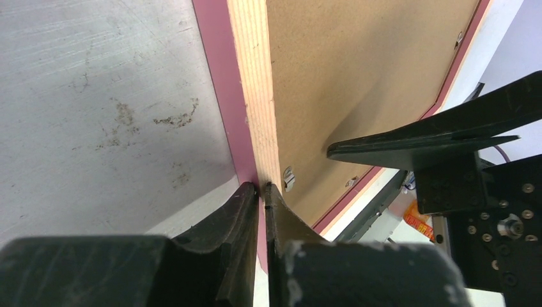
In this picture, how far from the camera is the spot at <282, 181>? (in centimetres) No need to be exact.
18 centimetres.
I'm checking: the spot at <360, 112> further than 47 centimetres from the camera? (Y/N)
N.
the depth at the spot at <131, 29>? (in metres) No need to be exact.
0.08 metres.
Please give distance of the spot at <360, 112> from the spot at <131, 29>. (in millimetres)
175 millimetres.
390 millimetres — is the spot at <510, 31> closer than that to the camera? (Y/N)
N.
